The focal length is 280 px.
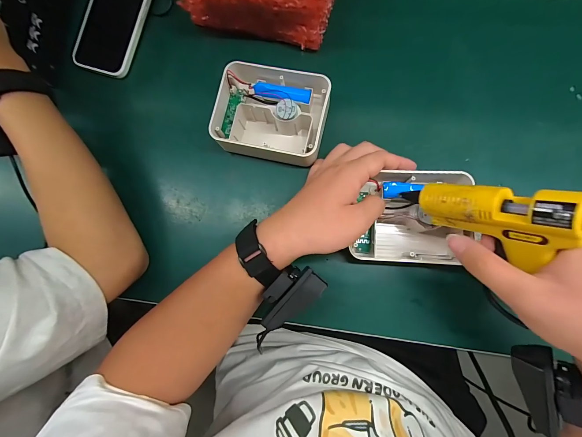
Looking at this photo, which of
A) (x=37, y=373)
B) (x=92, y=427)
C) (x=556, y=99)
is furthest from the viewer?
(x=556, y=99)

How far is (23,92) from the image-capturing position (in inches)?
11.62

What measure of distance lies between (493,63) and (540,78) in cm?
5.7

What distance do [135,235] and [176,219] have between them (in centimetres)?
5.0

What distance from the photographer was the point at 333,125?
360 mm

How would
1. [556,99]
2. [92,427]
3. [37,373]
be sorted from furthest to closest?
[556,99], [37,373], [92,427]

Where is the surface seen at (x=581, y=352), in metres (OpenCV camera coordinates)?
(0.203, 0.094, 0.193)

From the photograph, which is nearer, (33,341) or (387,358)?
(33,341)

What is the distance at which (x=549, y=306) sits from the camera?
19.9 cm

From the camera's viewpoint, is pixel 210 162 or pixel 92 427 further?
pixel 210 162

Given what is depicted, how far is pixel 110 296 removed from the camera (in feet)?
0.99

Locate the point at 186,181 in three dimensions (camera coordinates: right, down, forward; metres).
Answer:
(-0.136, -0.048, 0.371)

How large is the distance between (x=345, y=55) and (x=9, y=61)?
0.37 metres

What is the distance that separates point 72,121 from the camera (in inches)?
15.49

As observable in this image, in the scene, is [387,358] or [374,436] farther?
[387,358]

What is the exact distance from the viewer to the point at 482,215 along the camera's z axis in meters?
0.22

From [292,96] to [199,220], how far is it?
0.19m

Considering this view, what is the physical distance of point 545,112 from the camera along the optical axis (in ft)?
1.12

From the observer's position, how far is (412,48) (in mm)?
366

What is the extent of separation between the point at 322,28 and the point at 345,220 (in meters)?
0.27

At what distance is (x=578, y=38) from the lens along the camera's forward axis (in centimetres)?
34.9

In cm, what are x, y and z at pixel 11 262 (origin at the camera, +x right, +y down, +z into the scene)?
(-25.6, 4.0, 26.2)

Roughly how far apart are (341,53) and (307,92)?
8.6cm
